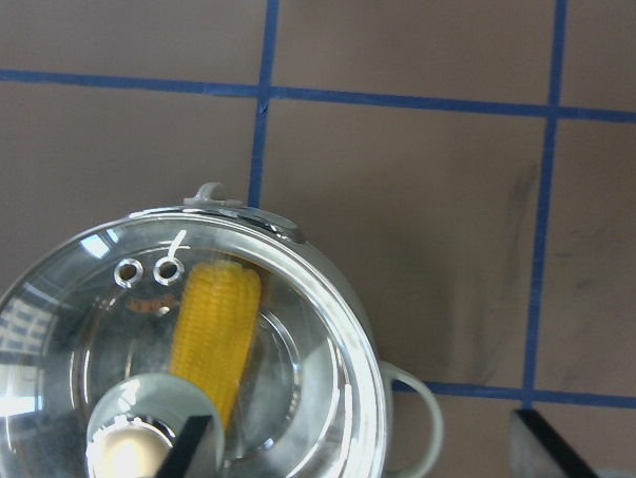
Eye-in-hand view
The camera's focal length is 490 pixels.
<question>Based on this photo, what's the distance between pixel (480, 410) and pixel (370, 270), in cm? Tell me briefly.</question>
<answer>Roughly 14.6 centimeters.</answer>
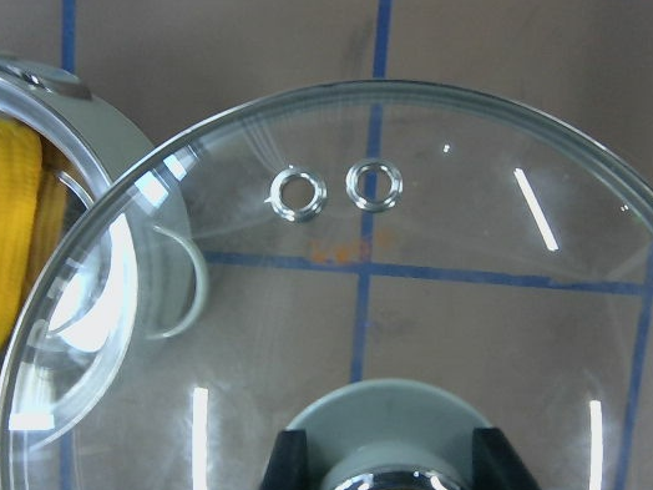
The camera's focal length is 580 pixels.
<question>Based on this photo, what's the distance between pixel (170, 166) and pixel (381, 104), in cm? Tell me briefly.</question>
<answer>Roughly 7.6 centimeters.</answer>
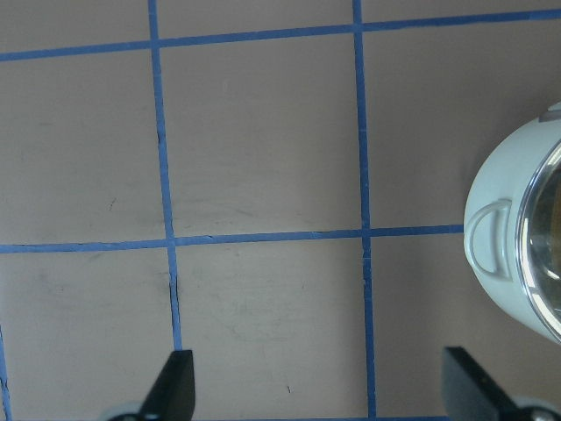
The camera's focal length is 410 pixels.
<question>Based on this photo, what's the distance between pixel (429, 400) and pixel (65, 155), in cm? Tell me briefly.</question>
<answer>Roughly 54.0 centimeters.</answer>
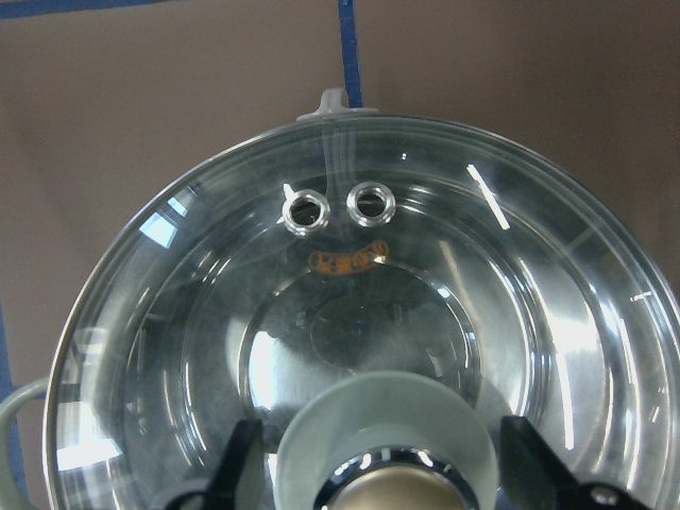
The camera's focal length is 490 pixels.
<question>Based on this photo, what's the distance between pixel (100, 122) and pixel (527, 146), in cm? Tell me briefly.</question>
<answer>Roughly 26.5 centimeters.</answer>
